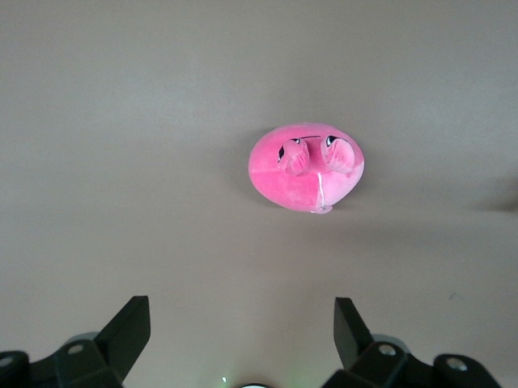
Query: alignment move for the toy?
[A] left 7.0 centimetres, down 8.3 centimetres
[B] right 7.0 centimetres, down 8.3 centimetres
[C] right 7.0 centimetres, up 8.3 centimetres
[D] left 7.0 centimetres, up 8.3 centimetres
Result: C
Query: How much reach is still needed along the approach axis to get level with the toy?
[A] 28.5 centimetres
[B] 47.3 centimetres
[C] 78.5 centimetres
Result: A
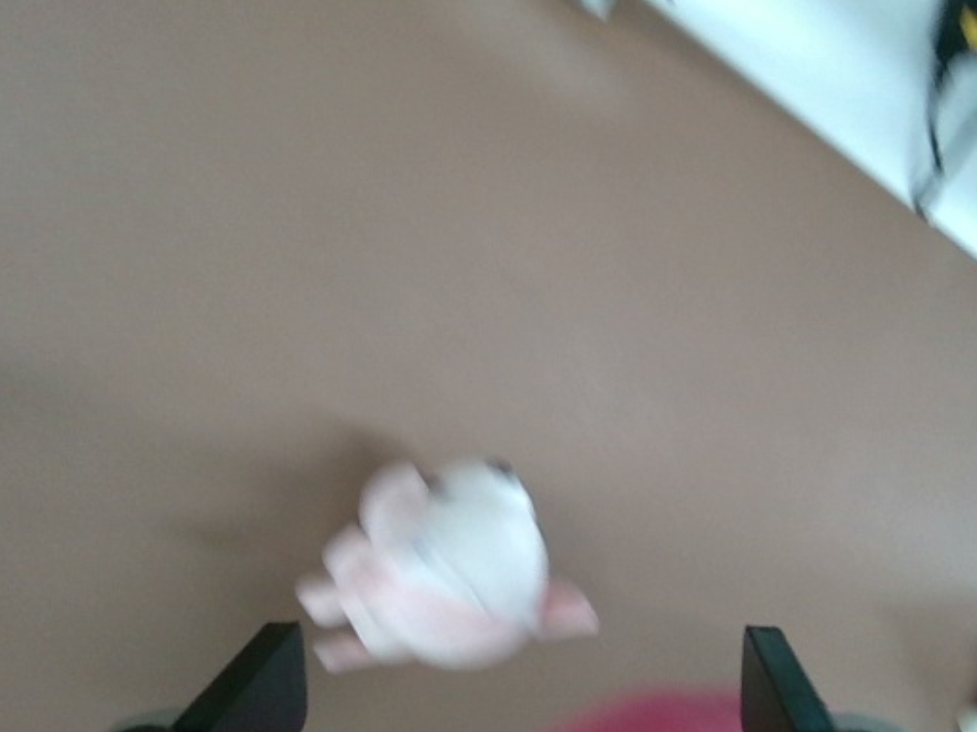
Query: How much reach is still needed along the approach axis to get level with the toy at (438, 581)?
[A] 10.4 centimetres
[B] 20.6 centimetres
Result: B
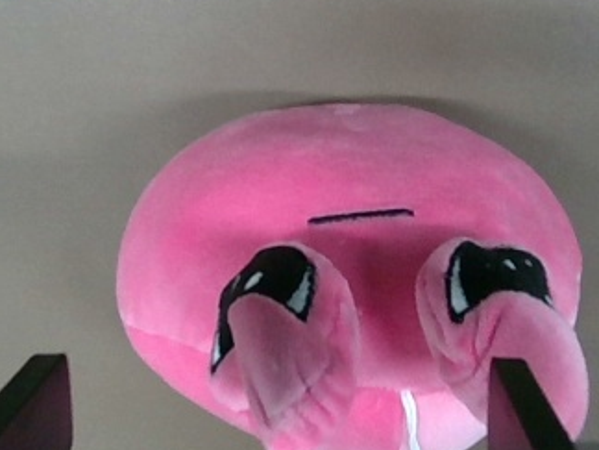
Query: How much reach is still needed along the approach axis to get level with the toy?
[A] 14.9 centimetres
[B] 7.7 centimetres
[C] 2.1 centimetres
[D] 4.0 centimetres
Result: D
